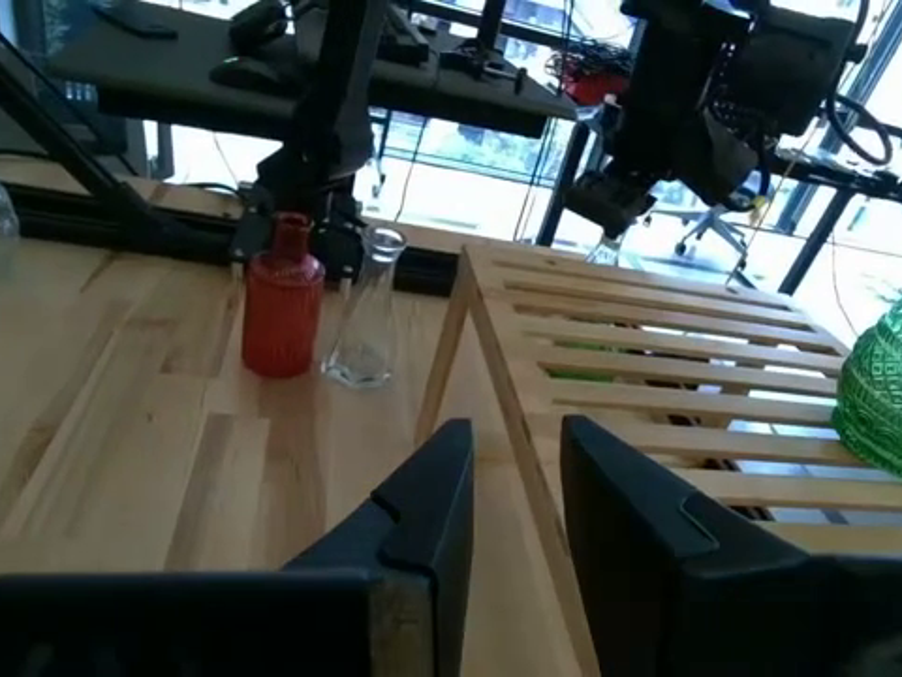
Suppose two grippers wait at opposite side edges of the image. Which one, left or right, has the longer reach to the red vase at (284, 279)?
Right
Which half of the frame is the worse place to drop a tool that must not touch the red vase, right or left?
Left
